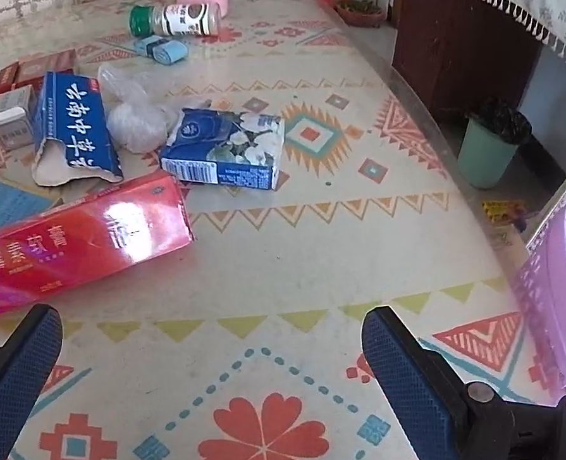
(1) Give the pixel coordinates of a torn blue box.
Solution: 74,130
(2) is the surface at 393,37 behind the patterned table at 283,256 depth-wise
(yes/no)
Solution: yes
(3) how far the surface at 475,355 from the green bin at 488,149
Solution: approximately 130.4 centimetres
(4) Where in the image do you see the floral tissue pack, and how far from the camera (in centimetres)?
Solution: 226,149, 23.0 centimetres
